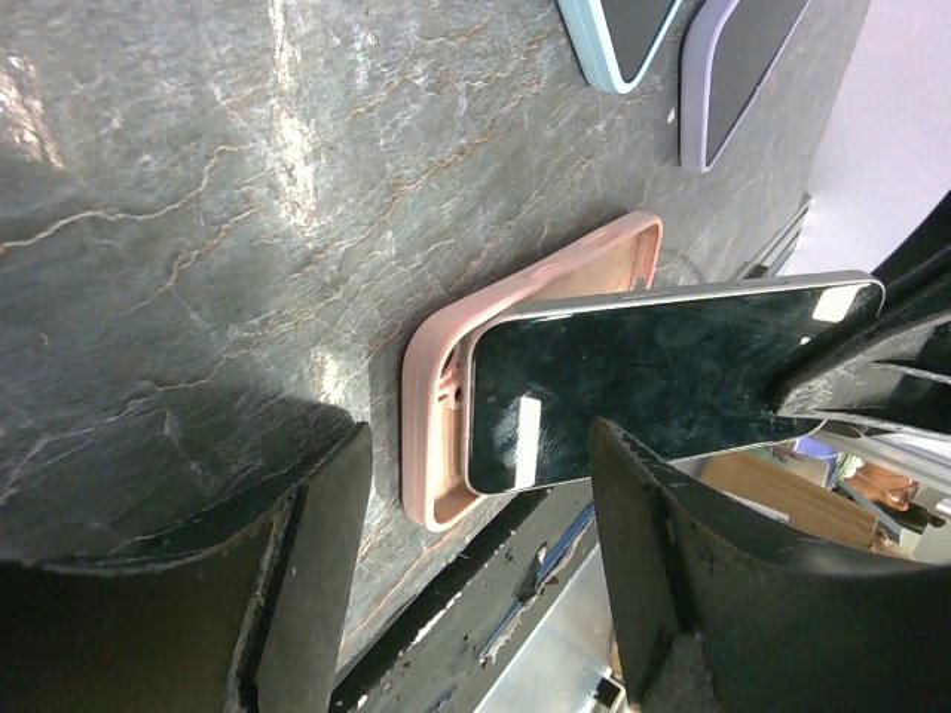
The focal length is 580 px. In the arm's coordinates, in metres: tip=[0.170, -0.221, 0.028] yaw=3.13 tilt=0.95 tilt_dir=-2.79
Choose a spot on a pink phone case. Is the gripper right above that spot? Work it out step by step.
Pink phone case: at (615, 256)
Spot straight below the gripper: (429, 408)
Gap right in the image ~ 0.107 m
Gap up in the image ~ 0.007 m
Image right, in the arm's axes = (cos(yaw), sin(yaw)) = (cos(3.13), sin(3.13)) = (-1.000, 0.012)
Image up, in the arm's axes = (-sin(yaw), cos(yaw)) = (-0.012, -1.000)
Move = gap right * image right + gap up * image up = 0.107 * (-1.000, 0.012) + 0.007 * (-0.012, -1.000) = (-0.107, -0.006) m
New position = tip + move = (0.170, -0.221) + (-0.107, -0.006) = (0.063, -0.227) m
Length of the move = sqrt((-0.107)**2 + (-0.006)**2) = 0.107 m
Lined up (within 0.02 m)? 0.107 >= 0.02, so no
